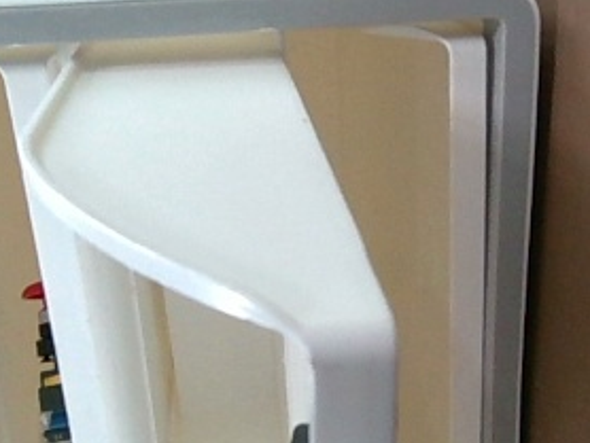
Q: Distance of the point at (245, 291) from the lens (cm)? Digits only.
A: 12.3
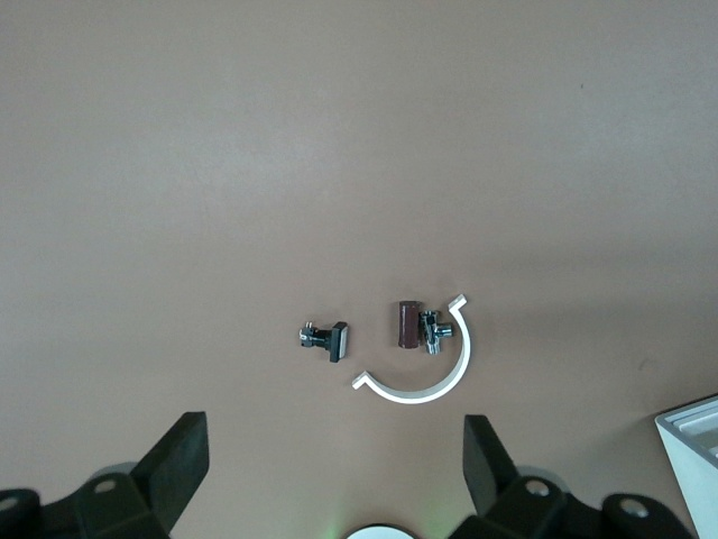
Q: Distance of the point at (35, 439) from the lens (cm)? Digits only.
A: 67.7
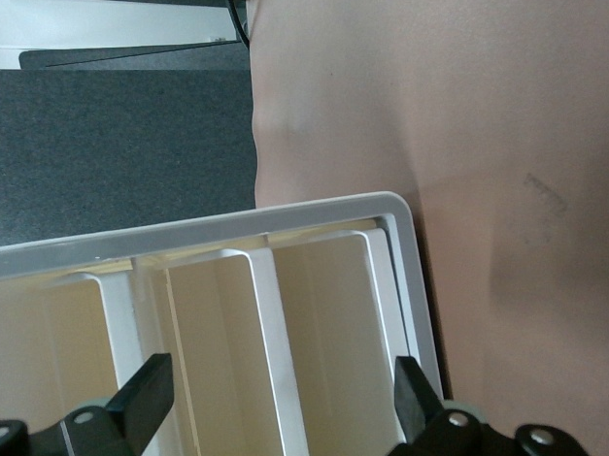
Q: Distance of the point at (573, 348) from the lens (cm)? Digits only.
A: 13.4
